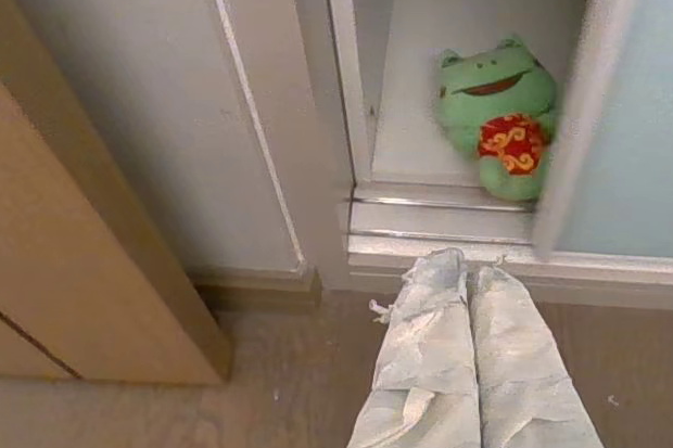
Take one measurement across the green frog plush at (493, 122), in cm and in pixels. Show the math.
Physical size ~ 17.0 cm
Edges: (488, 193), (501, 41)
Size in the image = sqrt((501 - 488)**2 + (193 - 41)**2) = 153 px
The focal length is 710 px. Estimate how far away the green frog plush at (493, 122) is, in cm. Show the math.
Distance from the camera = focal length * physical size / size in the image = 710 * 17.0 / 153 = 78.9 cm
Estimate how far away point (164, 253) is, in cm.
54.4
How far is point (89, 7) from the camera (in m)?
0.423
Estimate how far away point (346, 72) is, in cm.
63.8
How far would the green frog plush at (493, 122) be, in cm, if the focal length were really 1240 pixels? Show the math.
Distance from the camera = focal length * physical size / size in the image = 1240 * 17.0 / 153 = 137.8 cm
